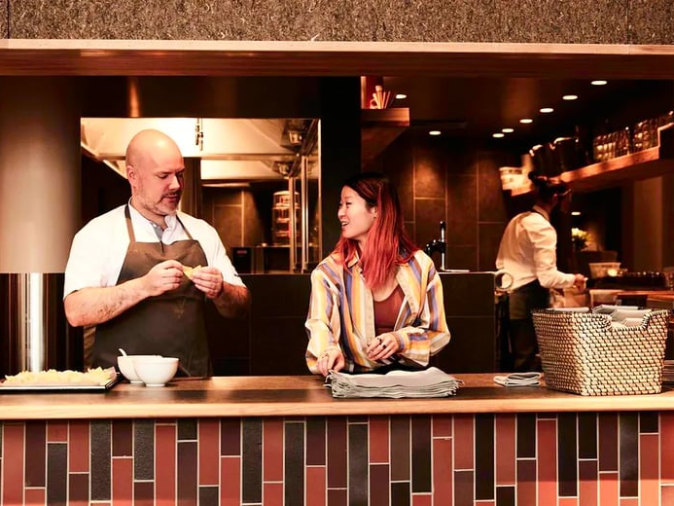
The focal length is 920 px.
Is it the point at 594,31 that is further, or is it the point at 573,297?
the point at 573,297

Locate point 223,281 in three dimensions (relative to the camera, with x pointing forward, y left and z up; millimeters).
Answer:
(3545, 437, -110)

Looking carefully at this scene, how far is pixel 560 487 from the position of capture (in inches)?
96.6

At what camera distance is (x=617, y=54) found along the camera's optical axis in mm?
2318

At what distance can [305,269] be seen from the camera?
17.8 ft

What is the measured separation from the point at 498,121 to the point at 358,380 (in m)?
7.26

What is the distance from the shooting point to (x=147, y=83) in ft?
17.1

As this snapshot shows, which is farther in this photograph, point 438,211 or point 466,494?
point 438,211

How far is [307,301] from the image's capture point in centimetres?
518

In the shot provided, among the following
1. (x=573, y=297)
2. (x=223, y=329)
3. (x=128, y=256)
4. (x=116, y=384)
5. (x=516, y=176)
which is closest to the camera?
(x=116, y=384)

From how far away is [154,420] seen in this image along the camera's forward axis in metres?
2.36

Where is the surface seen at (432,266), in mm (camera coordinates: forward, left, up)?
(3199, -330, -45)

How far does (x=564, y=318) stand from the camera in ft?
8.02

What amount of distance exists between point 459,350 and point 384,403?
324cm

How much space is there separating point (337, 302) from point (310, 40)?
1058 millimetres

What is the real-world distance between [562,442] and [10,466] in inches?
56.4

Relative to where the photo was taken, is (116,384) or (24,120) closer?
(116,384)

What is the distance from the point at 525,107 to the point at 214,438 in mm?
6815

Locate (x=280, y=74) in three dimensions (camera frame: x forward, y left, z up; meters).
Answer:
(2.58, 0.16, 0.50)

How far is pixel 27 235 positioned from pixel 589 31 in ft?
9.73

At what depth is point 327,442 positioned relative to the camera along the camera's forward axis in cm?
239

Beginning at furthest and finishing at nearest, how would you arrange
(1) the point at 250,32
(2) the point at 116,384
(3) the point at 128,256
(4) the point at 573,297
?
1. (4) the point at 573,297
2. (3) the point at 128,256
3. (2) the point at 116,384
4. (1) the point at 250,32

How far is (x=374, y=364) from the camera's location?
123 inches
